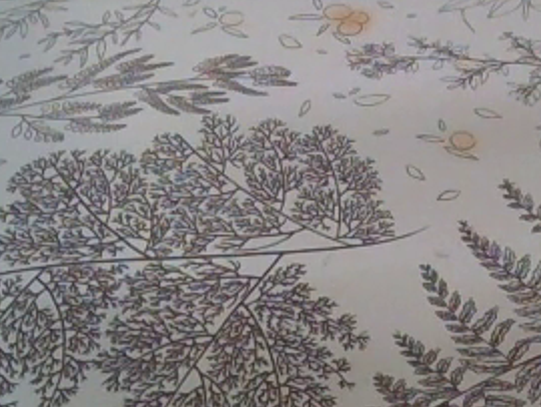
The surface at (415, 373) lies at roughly 0.19 metres from the camera.
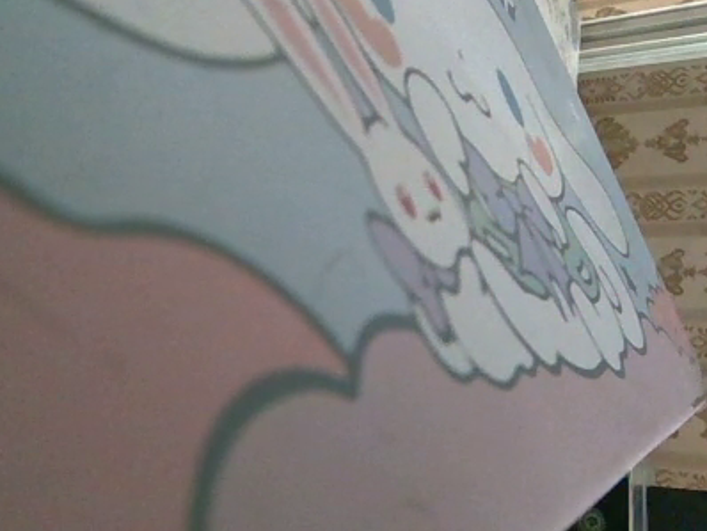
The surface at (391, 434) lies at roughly 0.07 metres from the camera.
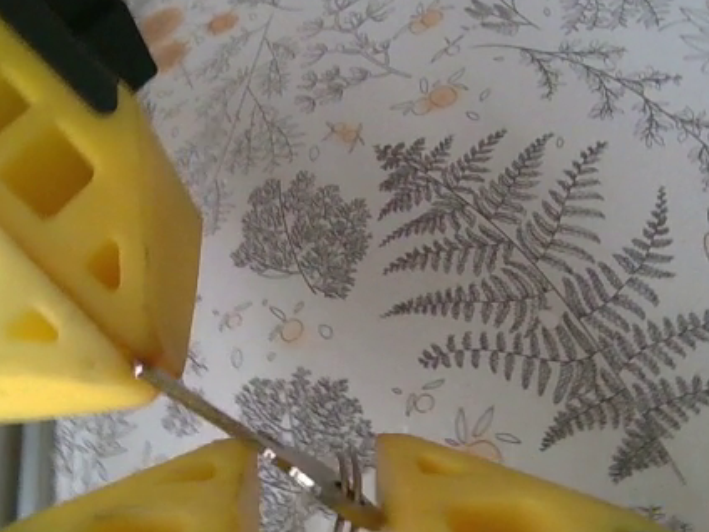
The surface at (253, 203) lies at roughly 0.28 metres from the camera.
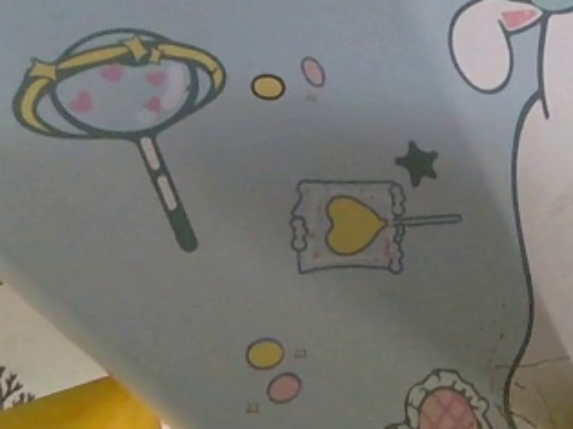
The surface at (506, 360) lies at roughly 0.09 metres from the camera.
